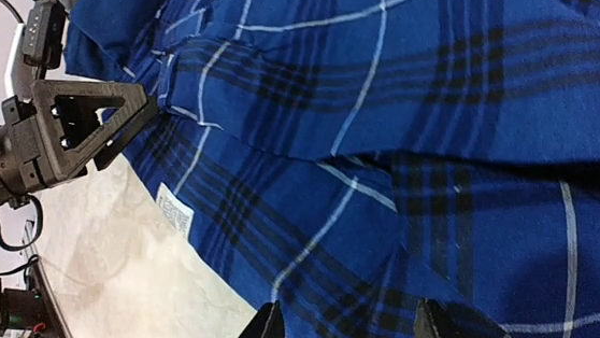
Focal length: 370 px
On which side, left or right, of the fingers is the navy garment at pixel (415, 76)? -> Pretty sure it's right.
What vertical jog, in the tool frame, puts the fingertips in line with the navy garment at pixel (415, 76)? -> It's 1.5 inches up.
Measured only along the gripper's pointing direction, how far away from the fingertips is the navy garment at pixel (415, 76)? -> 4.1 inches ahead.
